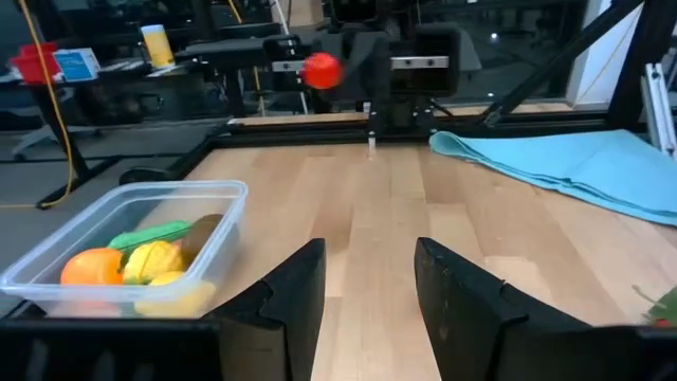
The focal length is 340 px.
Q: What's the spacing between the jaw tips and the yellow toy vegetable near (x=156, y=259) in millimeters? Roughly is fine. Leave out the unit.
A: 280
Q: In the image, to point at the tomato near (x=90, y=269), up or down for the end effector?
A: down
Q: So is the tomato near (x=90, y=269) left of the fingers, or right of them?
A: left
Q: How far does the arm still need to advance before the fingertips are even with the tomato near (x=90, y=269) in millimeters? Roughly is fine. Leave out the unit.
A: 169
